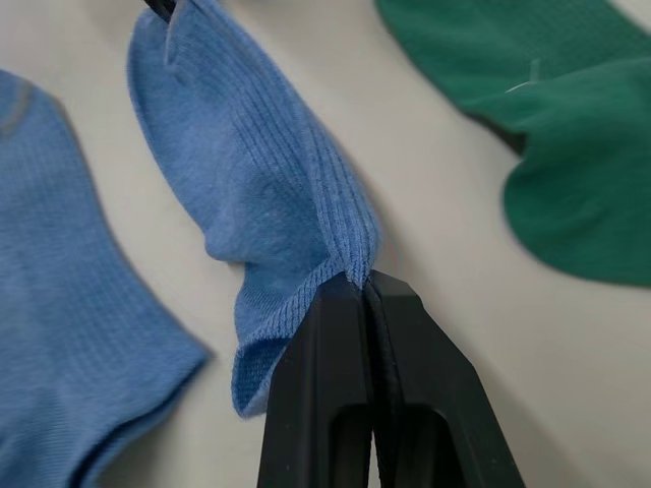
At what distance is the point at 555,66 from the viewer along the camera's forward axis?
0.490 feet

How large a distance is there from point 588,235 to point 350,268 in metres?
0.084

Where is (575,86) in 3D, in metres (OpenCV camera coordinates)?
(0.086, -0.053, 0.135)

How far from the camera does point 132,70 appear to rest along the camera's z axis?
0.183 metres

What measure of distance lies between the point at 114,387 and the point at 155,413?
1.7 cm

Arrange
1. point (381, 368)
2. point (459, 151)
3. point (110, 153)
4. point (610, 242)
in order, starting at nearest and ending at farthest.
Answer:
point (381, 368)
point (610, 242)
point (459, 151)
point (110, 153)

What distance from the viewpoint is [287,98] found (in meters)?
0.125

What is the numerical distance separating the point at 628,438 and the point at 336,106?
14.6cm

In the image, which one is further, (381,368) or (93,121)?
(93,121)

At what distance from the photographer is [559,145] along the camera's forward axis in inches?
5.02

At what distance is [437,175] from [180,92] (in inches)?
4.62

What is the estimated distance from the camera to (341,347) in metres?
0.066

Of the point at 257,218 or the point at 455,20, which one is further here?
the point at 455,20

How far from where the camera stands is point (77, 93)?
195mm

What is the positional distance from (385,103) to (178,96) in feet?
0.298

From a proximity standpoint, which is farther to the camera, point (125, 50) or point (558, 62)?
point (125, 50)

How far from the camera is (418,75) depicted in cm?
16.2

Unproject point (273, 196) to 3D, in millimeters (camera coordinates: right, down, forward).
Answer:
(-17, -14, 129)

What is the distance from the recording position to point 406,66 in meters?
0.165

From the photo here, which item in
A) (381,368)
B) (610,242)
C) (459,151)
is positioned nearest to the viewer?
(381,368)

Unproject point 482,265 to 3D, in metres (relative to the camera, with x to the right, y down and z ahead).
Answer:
(0.053, 0.008, 0.134)

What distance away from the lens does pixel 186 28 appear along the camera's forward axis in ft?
0.522

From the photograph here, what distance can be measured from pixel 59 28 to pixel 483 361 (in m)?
0.263
